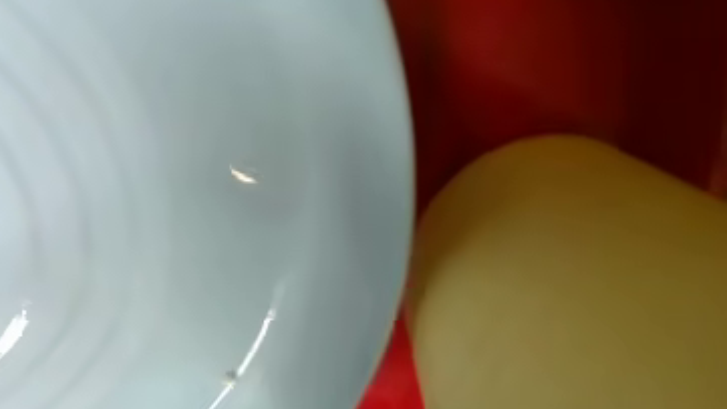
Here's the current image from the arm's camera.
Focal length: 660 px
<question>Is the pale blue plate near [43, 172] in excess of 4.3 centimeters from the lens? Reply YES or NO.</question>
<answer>YES</answer>
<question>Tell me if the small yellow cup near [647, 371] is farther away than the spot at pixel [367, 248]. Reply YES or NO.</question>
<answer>NO</answer>
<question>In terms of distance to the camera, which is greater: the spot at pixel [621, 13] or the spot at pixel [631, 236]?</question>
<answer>spot at pixel [621, 13]</answer>
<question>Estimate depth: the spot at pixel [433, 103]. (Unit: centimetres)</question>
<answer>11.8</answer>
